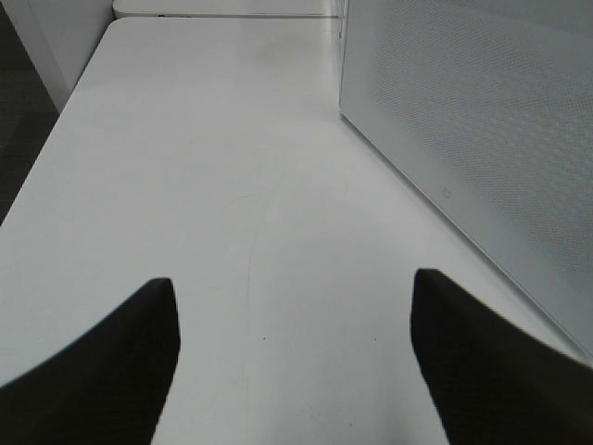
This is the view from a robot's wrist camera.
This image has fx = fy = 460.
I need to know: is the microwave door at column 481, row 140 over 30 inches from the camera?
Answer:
Nope.
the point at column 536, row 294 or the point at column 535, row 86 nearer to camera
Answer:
point at column 535, row 86
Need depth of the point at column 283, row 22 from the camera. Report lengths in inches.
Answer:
27.1
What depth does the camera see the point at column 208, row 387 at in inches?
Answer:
13.8
